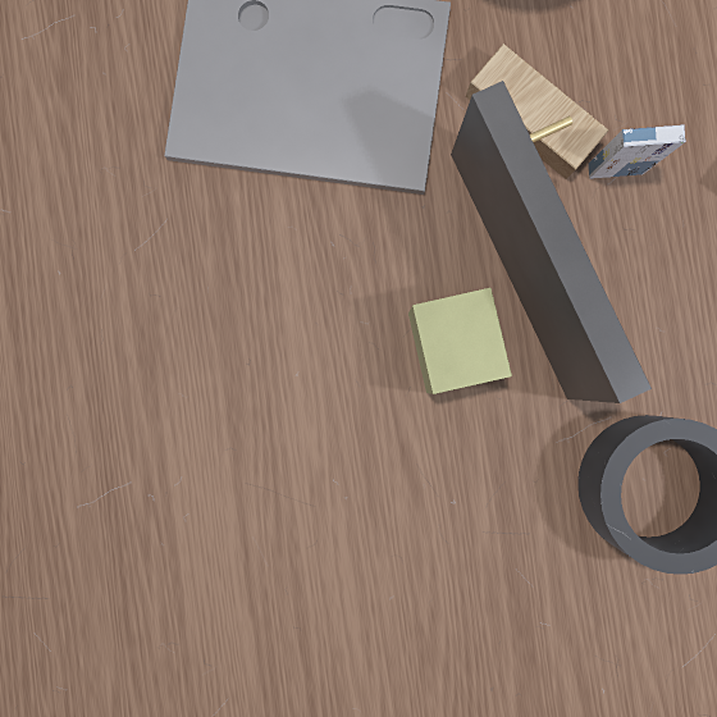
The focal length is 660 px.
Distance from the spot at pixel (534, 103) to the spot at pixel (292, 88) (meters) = 0.178
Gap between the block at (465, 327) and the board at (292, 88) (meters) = 0.085
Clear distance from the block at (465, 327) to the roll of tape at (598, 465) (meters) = 0.085
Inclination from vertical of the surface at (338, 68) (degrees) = 90
